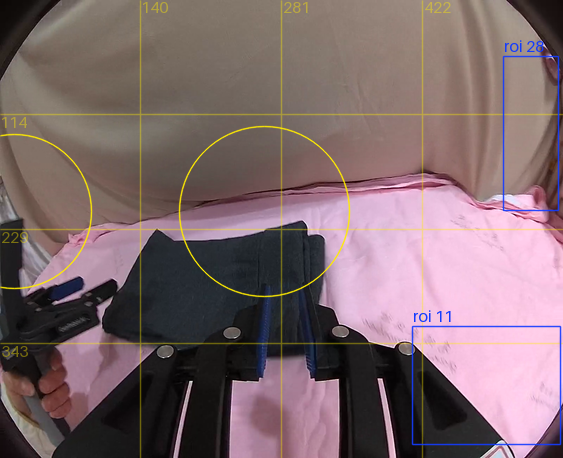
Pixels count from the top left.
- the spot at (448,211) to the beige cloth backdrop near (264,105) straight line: 34.6 cm
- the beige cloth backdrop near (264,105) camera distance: 22.4 cm
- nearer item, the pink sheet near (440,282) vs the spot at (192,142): The pink sheet near (440,282)
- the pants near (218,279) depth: 27.1 cm
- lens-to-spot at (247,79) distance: 19.9 cm
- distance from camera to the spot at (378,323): 20.5 cm
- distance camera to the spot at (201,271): 28.9 cm
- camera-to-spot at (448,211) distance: 30.2 cm
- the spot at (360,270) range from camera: 26.6 cm
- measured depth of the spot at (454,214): 29.4 cm
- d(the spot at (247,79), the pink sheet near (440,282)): 33.9 cm
